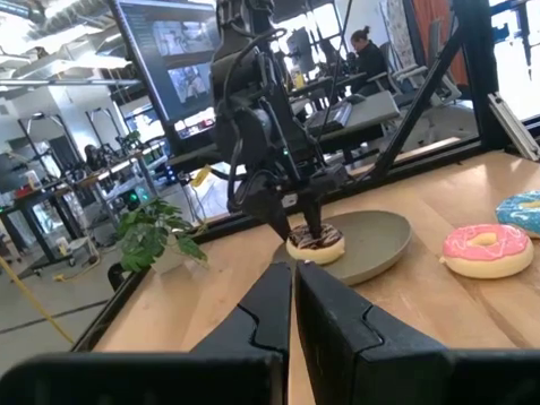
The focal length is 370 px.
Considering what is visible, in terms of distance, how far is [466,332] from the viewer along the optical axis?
1.056ft

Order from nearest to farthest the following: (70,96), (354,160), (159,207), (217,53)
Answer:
(217,53) → (159,207) → (354,160) → (70,96)

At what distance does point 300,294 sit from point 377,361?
0.041 m

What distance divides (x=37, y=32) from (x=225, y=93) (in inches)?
174.59

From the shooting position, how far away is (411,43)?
12.458 feet

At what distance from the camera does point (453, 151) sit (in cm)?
72.2

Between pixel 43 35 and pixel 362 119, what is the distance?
4.086 m

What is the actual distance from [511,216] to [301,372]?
0.300 m

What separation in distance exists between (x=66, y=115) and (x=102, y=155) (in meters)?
0.823

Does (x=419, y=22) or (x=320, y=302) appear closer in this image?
(x=320, y=302)

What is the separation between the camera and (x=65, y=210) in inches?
139.72

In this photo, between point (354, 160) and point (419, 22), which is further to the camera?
point (419, 22)

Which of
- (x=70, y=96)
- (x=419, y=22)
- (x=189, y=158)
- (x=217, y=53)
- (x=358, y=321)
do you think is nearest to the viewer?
(x=358, y=321)

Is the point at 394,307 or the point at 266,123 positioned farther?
the point at 266,123

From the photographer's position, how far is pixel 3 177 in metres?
3.477

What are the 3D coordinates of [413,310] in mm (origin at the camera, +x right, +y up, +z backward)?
(143, -108, -370)

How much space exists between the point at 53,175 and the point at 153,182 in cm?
100.6

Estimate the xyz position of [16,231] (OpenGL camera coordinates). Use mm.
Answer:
(-2588, -294, -3596)

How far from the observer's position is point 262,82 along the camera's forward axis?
461mm

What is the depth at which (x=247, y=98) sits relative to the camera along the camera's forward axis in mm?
450

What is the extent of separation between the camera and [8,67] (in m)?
3.968

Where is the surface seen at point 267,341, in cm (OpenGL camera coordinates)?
(0.0, -2.3, -6.1)

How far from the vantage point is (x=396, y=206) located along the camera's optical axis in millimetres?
617
